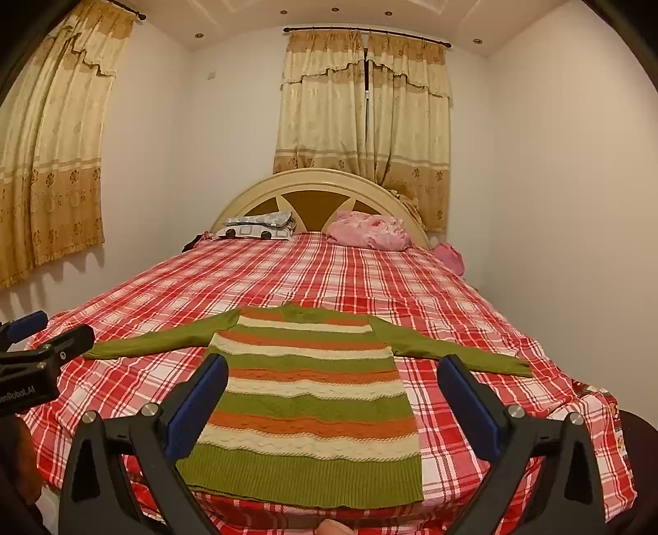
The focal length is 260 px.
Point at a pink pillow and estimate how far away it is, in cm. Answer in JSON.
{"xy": [353, 229], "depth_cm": 169.6}
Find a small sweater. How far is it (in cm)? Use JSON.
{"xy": [311, 422], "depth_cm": 35.3}
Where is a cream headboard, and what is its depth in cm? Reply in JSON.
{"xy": [311, 194], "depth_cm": 198.6}
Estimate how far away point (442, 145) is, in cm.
177.5
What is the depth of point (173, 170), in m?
1.955
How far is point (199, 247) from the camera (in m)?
1.488
